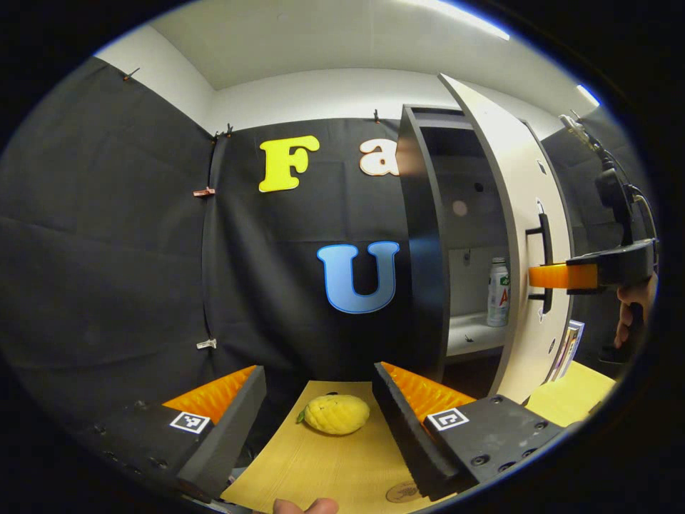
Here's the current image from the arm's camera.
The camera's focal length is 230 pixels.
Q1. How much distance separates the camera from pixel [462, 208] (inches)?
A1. 26.3 inches.

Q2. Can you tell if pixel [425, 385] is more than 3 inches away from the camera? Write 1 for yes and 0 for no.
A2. 1

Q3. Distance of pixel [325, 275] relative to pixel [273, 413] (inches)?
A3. 31.2 inches.

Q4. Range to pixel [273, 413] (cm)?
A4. 79.7 centimetres.

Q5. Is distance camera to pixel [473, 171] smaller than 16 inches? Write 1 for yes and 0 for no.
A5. 0

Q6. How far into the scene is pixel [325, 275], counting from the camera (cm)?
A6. 87.3 centimetres.

